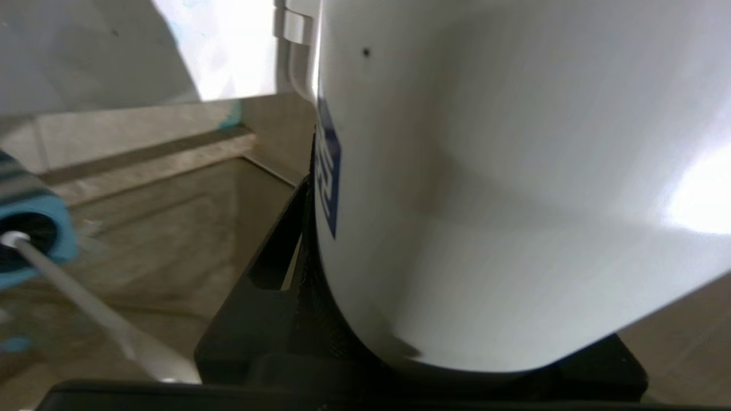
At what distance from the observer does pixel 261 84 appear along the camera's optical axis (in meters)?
0.288

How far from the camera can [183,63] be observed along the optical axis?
23.6cm

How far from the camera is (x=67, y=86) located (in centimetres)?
19.7

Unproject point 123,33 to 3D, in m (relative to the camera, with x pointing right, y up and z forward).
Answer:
(-0.137, 0.096, 0.204)

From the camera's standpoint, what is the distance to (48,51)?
0.602 ft

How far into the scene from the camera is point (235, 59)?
0.858ft

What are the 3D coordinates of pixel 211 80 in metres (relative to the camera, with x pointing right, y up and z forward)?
(-0.110, 0.088, 0.256)

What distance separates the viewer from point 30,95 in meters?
0.187

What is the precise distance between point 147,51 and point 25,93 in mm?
64

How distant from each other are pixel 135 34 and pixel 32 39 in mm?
46

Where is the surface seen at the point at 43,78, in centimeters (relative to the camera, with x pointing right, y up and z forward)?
(-16.7, 6.6, 18.7)

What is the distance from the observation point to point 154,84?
0.752 feet

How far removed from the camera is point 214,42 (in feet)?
0.801

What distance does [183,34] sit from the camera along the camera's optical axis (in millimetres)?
227
